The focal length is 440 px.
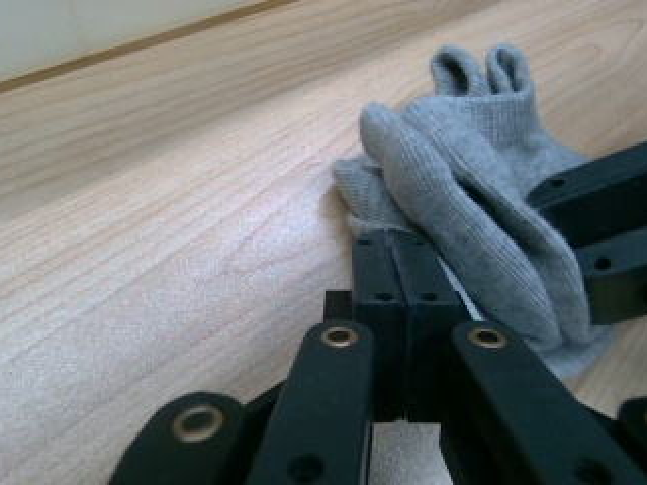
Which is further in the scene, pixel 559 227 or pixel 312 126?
pixel 312 126

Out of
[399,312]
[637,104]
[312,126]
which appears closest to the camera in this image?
[399,312]

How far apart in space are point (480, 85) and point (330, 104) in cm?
5.4

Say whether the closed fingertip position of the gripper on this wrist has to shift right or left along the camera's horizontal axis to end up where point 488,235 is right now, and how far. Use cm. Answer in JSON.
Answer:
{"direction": "right", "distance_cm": 1.8}

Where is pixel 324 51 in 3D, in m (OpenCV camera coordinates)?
(0.001, -0.070, 0.161)

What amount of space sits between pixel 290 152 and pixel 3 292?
0.079 metres

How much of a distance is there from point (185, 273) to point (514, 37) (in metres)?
0.173

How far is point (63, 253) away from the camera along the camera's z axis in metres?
0.105

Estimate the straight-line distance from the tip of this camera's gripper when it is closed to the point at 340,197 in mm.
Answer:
27

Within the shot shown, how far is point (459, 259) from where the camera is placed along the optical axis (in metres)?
0.091

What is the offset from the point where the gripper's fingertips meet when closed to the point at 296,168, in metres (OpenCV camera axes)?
(-0.023, -0.029, 0.017)

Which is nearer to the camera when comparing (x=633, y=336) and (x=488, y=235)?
(x=488, y=235)

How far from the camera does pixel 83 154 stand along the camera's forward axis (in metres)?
0.121

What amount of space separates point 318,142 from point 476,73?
1.97 inches

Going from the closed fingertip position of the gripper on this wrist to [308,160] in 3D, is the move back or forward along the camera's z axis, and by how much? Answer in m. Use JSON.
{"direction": "forward", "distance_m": 0.019}

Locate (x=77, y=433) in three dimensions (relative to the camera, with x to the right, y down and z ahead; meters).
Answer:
(-0.048, 0.037, 0.087)

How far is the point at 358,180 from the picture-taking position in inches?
4.26

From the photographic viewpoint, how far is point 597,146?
159mm

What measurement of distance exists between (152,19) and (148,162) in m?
0.050

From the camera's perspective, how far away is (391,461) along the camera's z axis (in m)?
0.092

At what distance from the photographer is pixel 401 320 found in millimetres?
64

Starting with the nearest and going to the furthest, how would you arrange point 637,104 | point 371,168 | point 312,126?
point 371,168
point 312,126
point 637,104

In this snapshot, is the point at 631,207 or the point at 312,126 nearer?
the point at 631,207

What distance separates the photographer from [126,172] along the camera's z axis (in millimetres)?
120

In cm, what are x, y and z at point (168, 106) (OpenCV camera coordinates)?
(-4.7, -4.1, 13.5)

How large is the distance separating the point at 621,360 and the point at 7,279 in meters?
0.153

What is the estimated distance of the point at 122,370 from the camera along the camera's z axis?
9.4cm
